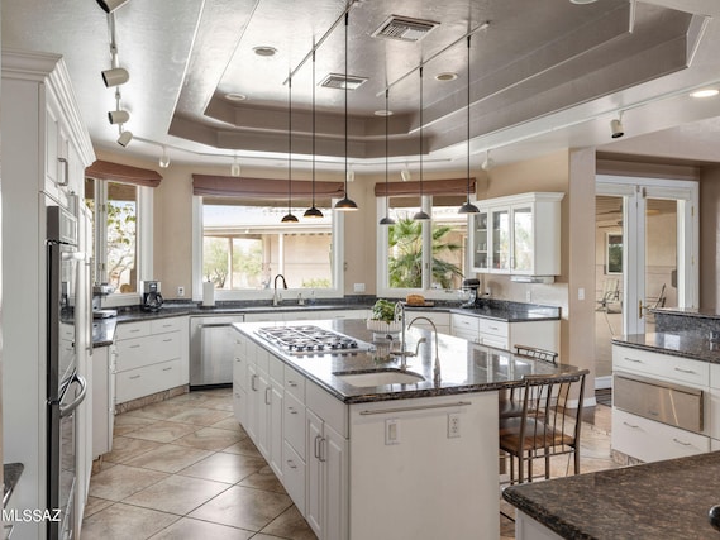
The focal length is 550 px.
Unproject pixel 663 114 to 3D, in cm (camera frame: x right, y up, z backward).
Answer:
(226, 116, -413)

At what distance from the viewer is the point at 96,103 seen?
3920 millimetres

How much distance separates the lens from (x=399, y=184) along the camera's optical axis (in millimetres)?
7086

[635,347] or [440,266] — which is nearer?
[635,347]

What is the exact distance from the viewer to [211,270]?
22.3 ft

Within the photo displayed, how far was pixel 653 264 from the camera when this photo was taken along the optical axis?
20.8 ft

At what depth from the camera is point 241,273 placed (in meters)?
6.99

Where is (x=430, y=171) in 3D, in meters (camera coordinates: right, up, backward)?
(0.89, 1.24, -6.96)

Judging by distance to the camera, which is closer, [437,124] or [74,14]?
[74,14]

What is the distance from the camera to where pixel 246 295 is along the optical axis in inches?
271

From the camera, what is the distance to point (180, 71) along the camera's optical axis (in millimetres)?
3343

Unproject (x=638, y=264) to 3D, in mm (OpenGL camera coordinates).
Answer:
(3113, 57, -6209)

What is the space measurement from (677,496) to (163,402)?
5216 millimetres

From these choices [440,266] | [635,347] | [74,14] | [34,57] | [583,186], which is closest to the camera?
[34,57]

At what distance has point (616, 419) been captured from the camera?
155 inches

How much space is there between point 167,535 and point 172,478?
782mm

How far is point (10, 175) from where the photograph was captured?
1.86 m

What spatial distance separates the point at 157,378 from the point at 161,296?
3.23 feet

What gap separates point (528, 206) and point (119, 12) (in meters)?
4.17

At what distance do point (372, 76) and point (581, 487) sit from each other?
381cm

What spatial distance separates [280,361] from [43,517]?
1608mm

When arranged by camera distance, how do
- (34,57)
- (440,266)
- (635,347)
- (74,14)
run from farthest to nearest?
(440,266) → (635,347) → (74,14) → (34,57)

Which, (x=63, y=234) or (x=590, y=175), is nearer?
(x=63, y=234)
